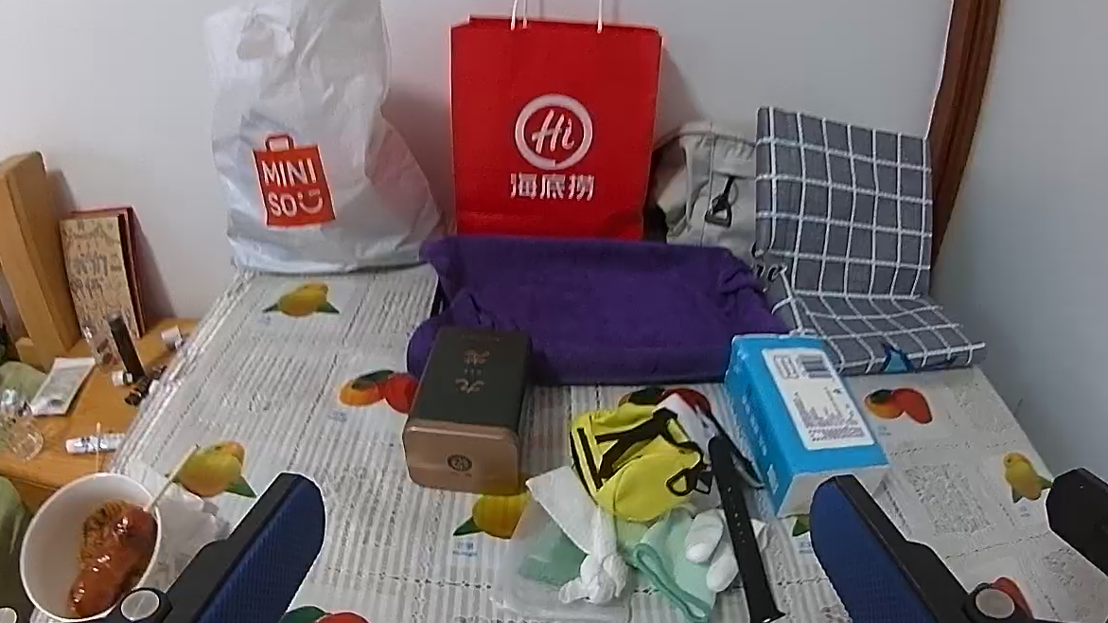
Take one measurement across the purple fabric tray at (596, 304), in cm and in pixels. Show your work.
True size ~ 35.4 cm
Edges: (433, 308), (780, 318)
Size in the image = sqrt((780 - 433)**2 + (318 - 308)**2) = 347 px
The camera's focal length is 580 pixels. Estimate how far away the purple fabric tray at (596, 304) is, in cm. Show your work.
Distance = focal length * true size / size in the image = 580 * 35.4 / 347 = 59.2 cm
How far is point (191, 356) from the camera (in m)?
0.500
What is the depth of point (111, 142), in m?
0.663
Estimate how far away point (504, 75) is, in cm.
58.2
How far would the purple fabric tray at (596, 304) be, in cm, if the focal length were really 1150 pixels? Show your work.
Distance = focal length * true size / size in the image = 1150 * 35.4 / 347 = 117.3 cm
